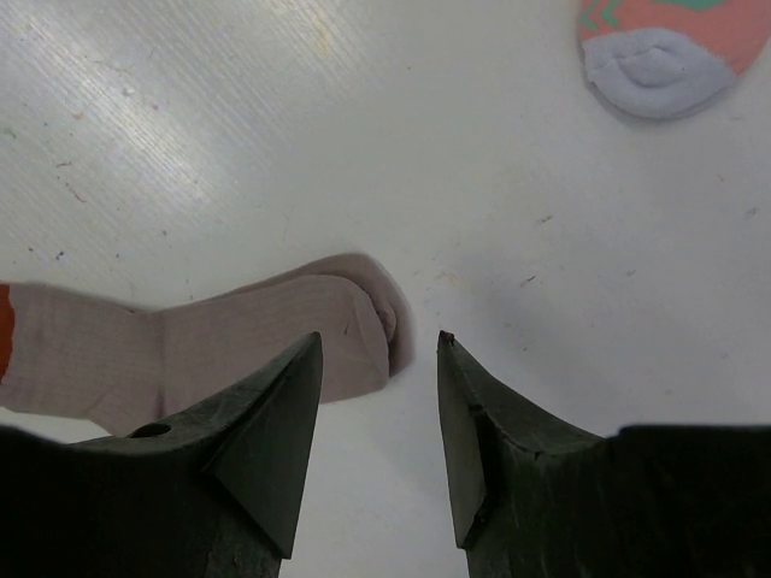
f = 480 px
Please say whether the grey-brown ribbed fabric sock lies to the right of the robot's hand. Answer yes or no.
No.
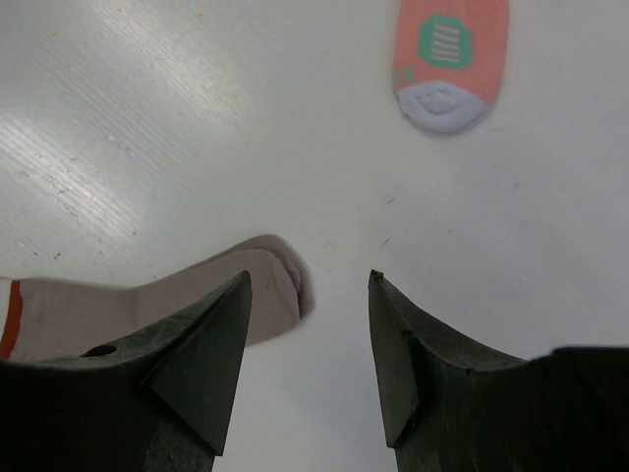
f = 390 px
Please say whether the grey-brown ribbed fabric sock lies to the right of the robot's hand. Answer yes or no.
No.
